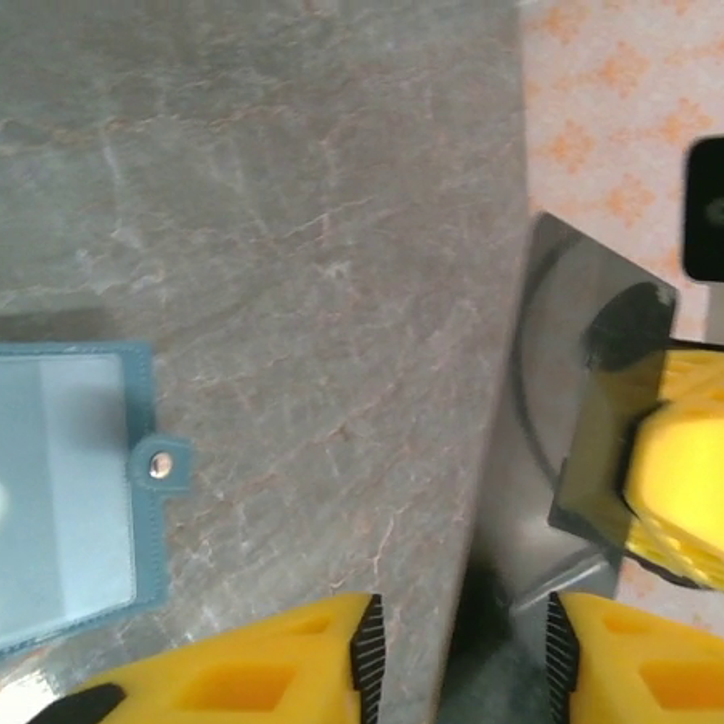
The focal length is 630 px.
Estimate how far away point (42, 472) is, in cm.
21.4
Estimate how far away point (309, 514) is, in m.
0.36
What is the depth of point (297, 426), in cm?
35.2
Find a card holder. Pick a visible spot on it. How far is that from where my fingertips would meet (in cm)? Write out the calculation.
Where the fingertips would meet: pixel (464, 620), depth ≈ 9.4 cm
Card holder: pixel (66, 472), depth ≈ 22.0 cm
Forward = object depth - fingertip depth = 22.0 - 9.4 = 12.6 cm
Right of the fingertips ≈ -13.8 cm
Down from the fingertips ≈ -0.5 cm
Straight-line distance = √(forward² + right² + down²) = √(12.6² + (-13.8)² + (-0.5)²) = 18.7 cm
